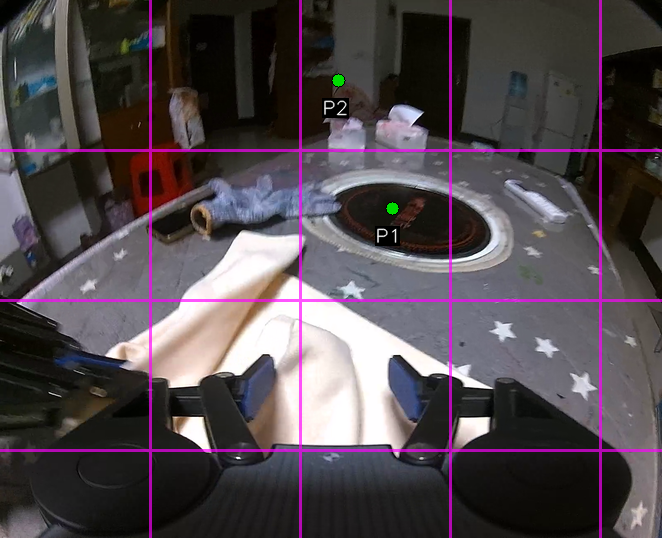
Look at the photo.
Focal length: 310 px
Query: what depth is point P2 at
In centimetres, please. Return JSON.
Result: {"answer_cm": 353.0}
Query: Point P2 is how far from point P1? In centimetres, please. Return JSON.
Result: {"answer_cm": 410.6}
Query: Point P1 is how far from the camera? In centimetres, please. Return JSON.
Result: {"answer_cm": 43.2}
